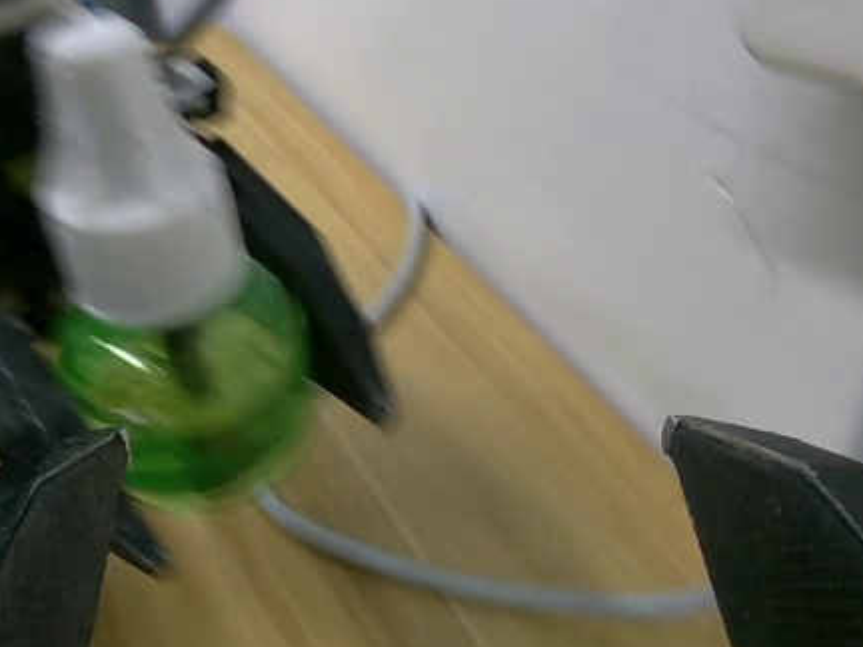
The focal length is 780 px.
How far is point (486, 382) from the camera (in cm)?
32.3
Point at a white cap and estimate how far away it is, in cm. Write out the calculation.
Position in the image: (130, 192)
Edge pixels: (37, 198), (203, 146)
Size in pixels = sqrt((203 - 37)^2 + (198 - 146)^2) = 174 px
Physical size: about 2.9 cm
Depth = focal length * physical size / size in pixels = 780 * 2.9 / 174 = 13.0 cm
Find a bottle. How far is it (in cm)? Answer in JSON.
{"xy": [202, 406], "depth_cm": 13.9}
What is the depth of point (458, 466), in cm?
29.6
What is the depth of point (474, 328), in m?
0.343
